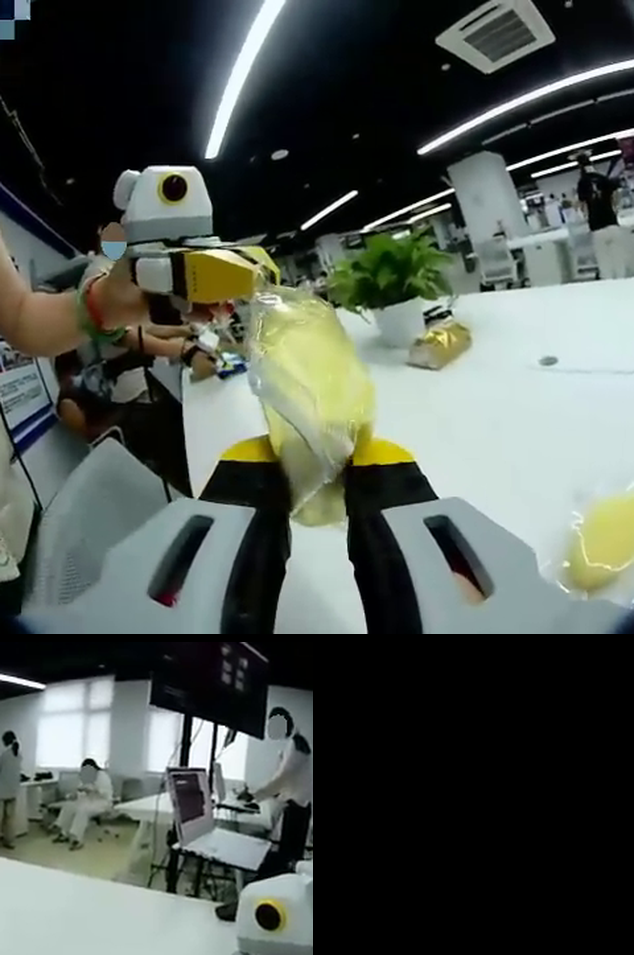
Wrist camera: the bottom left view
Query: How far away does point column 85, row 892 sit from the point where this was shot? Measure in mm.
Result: 810 millimeters
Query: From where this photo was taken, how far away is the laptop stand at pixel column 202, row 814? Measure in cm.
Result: 110.0 centimeters
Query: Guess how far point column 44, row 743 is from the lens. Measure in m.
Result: 5.456 meters
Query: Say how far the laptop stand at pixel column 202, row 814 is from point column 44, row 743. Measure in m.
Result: 5.039 meters
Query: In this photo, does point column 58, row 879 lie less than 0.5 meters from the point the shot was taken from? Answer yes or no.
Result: No
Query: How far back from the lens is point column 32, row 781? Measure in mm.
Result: 4571 millimeters
